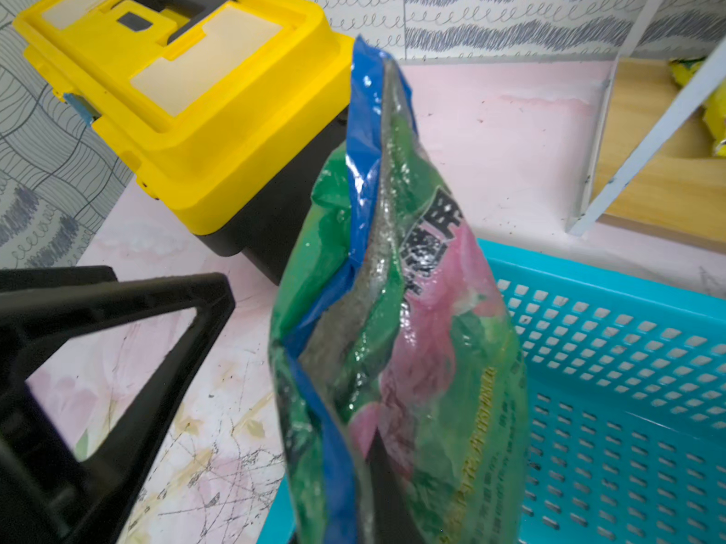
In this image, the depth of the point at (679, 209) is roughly 26.2 centimetres.
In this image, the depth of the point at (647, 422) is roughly 22.9 centimetres.
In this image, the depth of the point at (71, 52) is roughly 24.4 centimetres.
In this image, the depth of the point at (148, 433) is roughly 8.0 centimetres.
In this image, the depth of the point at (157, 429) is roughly 8.3 centimetres.
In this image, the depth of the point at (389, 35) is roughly 47.1 centimetres.
